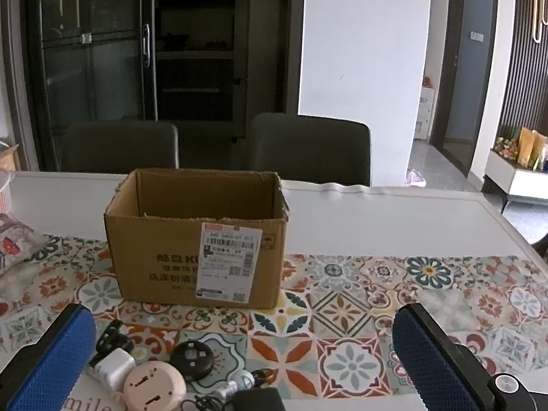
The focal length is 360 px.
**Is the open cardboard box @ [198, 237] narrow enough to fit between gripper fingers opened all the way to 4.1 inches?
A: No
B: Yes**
A

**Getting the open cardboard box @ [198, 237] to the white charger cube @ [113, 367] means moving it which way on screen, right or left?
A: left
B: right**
A

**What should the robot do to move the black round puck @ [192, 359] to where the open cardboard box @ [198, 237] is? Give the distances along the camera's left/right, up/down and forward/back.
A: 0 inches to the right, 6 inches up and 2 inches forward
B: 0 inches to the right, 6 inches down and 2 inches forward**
A

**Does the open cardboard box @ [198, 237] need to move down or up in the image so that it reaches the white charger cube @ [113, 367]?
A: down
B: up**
A

